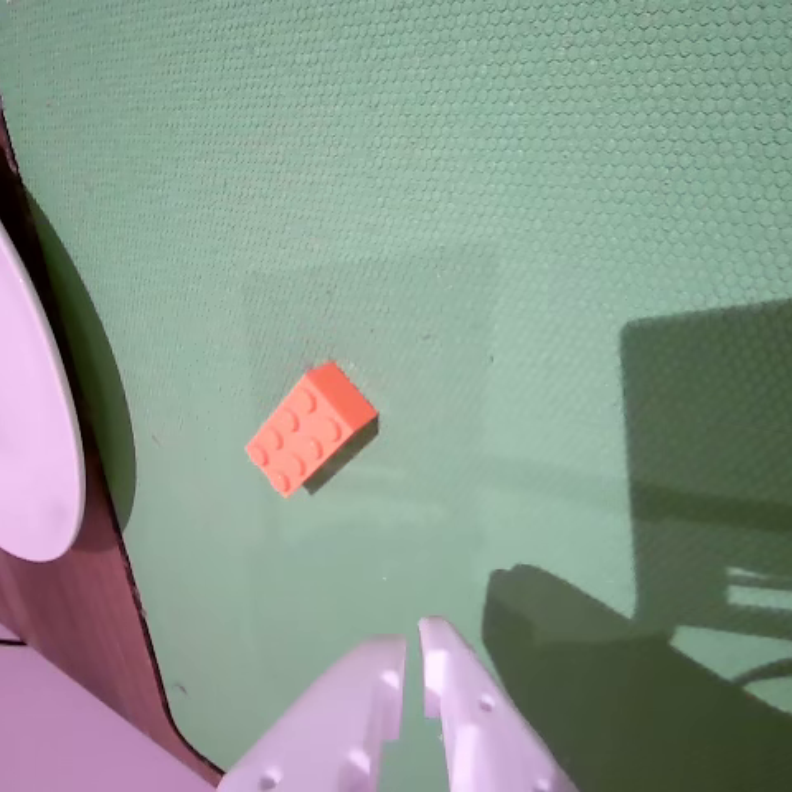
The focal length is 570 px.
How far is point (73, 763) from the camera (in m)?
0.331
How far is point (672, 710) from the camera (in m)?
0.116
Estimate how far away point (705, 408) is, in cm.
9.3
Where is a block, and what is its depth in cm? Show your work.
Position in the image: (325, 411)
Edges: (282, 401), (331, 455)
Size in pixels = √((331 - 282)² + (455 - 401)²) = 73 px
Actual size ≈ 1.8 cm
Depth = focal length × actual size / size in pixels = 570 × 1.8 / 73 = 14.1 cm
